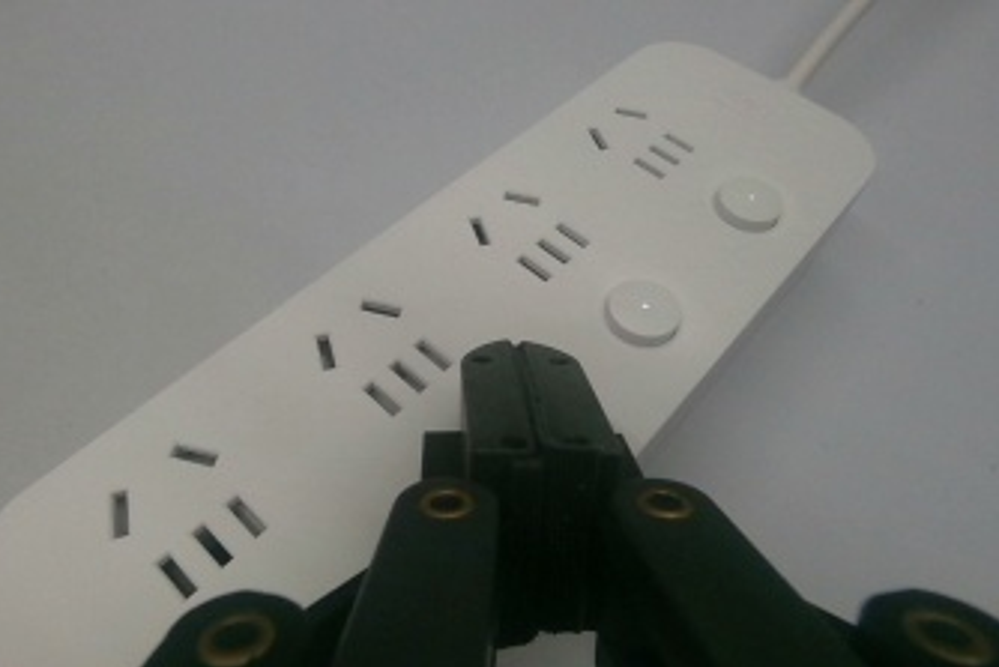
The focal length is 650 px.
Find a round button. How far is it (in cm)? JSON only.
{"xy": [644, 309], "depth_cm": 12.6}
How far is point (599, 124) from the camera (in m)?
0.157
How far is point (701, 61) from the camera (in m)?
0.173
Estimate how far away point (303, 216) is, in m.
0.180
